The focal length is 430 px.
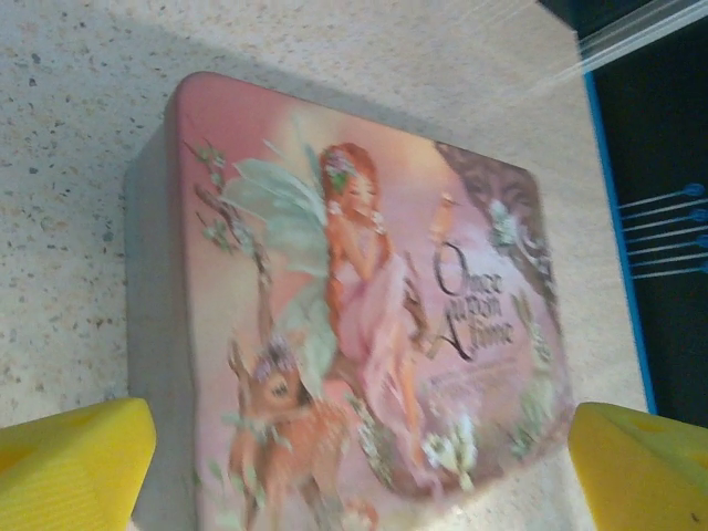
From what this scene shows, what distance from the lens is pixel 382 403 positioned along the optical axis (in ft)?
0.57

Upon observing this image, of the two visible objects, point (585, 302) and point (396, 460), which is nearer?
point (396, 460)

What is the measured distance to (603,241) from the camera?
58.1 centimetres

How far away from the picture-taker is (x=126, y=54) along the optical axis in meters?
0.22

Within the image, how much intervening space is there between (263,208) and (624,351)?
1.910 feet

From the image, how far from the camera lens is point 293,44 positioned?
0.29m

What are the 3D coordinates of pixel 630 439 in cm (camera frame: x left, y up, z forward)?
(-4.8, -3.0, 7.3)

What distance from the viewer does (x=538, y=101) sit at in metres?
0.53

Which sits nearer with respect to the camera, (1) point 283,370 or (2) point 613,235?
(1) point 283,370

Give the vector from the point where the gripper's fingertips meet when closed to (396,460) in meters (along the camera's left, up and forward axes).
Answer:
(-0.016, -0.045, 0.080)

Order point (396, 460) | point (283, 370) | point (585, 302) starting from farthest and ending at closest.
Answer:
point (585, 302) → point (396, 460) → point (283, 370)

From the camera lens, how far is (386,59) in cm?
34.8

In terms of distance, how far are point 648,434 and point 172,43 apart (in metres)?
0.27

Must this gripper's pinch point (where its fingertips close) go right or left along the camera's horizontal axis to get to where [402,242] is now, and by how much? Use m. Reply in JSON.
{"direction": "right", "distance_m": 0.021}

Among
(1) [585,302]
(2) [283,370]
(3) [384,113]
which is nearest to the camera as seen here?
(2) [283,370]

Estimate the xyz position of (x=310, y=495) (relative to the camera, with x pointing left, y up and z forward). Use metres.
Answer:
(0.015, -0.078, 0.146)

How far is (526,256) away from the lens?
0.875 feet

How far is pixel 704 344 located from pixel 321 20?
64.5 cm

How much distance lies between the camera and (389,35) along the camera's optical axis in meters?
0.36

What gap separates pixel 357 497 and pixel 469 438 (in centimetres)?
7.0

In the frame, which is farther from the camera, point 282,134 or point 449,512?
point 449,512

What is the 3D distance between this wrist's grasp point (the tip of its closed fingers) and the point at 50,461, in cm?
5.5

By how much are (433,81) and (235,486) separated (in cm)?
36.3

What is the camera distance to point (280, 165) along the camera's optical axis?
16.0 centimetres

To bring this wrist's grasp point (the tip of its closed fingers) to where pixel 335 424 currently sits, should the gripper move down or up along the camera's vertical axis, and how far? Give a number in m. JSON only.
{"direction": "down", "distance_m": 0.024}

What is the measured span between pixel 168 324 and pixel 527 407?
0.640ft

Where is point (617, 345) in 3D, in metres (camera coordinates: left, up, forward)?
(-0.342, -0.105, 0.554)
